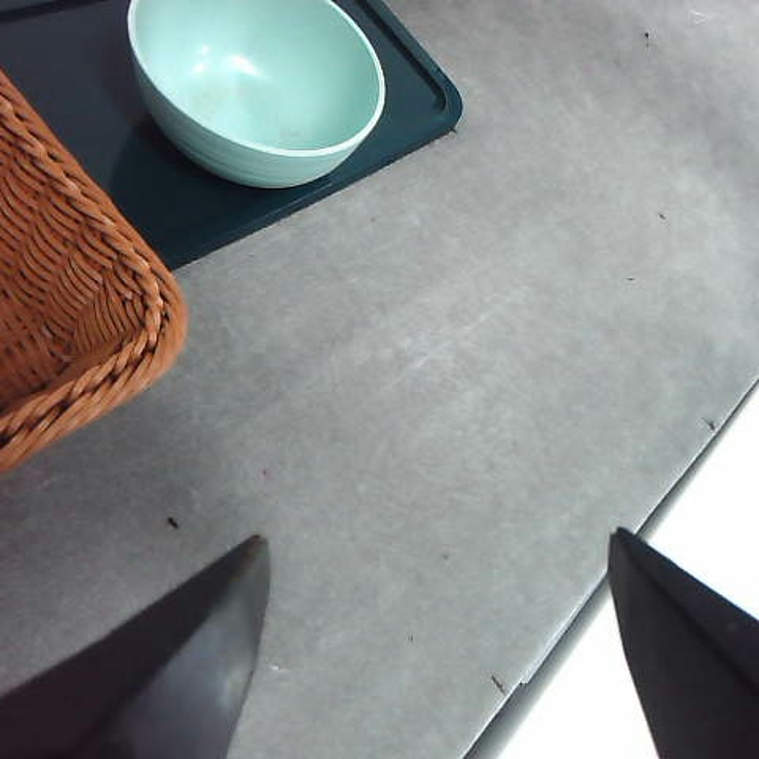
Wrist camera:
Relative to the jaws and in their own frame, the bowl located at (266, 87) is 9.8 centimetres to the left, 8.3 centimetres up and 32.5 centimetres forward.
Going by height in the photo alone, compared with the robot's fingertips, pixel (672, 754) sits lower.
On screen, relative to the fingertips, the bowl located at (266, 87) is higher.
